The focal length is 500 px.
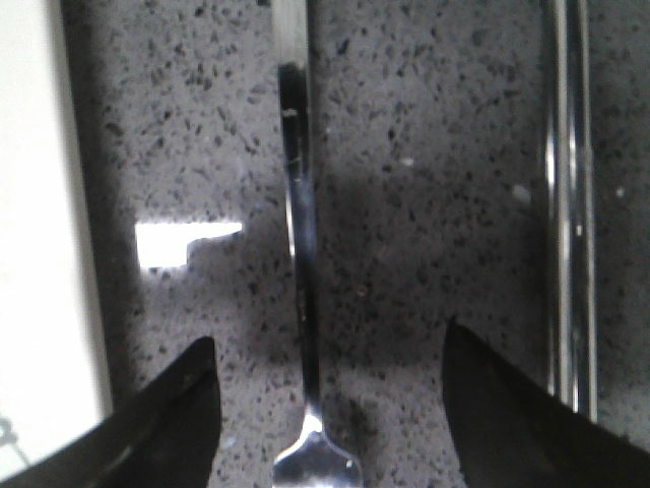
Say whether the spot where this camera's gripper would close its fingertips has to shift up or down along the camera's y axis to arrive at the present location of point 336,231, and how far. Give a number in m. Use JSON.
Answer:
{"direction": "up", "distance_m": 0.032}

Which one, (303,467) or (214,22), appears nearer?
(214,22)

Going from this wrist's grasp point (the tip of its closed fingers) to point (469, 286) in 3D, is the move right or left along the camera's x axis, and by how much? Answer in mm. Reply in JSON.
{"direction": "right", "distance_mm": 36}

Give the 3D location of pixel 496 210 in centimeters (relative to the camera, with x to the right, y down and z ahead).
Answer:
(4.4, -0.5, 12.8)

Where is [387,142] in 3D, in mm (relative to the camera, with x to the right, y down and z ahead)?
(16, -22, 126)

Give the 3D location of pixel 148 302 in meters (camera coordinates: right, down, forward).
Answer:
(-0.048, 0.020, 0.140)

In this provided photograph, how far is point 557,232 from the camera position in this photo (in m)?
0.13

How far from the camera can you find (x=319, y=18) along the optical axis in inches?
4.73

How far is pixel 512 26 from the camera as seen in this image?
0.12 metres

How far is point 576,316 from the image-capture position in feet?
0.43

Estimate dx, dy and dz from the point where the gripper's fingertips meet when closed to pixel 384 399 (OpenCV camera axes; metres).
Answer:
(0.015, 0.015, 0.025)

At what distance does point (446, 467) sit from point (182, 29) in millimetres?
138

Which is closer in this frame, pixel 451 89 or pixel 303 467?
pixel 451 89

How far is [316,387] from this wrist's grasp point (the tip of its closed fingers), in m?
0.03

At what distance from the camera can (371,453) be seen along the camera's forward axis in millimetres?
146

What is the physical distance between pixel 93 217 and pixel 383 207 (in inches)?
3.05

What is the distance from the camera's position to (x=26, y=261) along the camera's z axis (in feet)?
0.45

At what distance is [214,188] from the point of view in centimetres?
13.1

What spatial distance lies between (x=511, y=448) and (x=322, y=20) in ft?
0.32

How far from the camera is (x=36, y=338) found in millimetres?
143

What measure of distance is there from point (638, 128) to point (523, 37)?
3.5 cm

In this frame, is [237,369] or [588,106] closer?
[588,106]

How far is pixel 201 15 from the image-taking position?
0.400 ft

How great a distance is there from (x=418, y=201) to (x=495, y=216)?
0.02 metres

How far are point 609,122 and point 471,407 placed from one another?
0.08 metres
